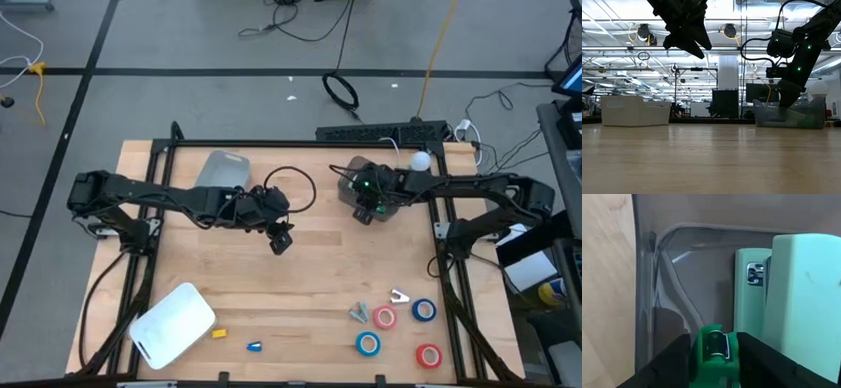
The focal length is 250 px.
Need to align with the pale green stapler seen at [803, 306]: what's my horizontal and vertical correction? (Unit: mm)
Answer:
right: 34, up: 19
left/right distance from the fingertips to the small green staple remover seen at [712, 358]
(Unit: mm)
Answer:
left: 2
